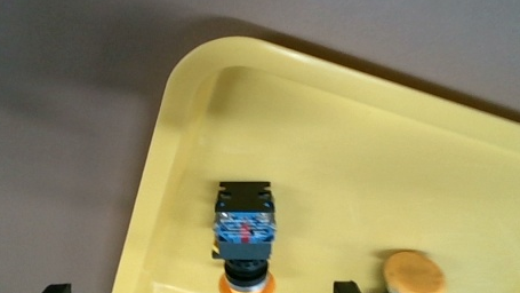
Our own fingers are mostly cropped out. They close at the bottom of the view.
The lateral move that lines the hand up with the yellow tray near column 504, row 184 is 18 cm to the right.
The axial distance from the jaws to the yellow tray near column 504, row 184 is 11 cm.
